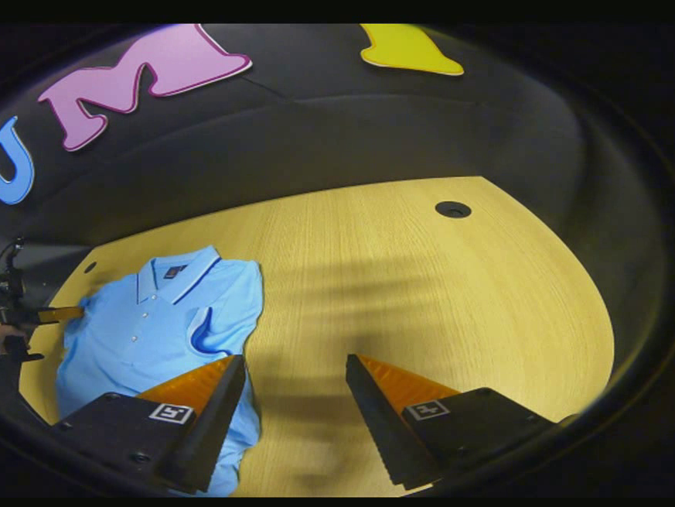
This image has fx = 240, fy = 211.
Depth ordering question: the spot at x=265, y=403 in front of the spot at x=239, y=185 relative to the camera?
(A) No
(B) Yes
(B)
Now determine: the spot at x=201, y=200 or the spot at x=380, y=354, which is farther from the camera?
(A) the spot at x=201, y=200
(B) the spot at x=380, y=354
(A)
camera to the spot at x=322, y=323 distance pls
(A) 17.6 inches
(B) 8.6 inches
(B)
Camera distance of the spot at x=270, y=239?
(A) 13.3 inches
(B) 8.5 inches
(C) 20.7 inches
(A)
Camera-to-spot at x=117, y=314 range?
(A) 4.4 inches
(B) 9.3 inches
(B)
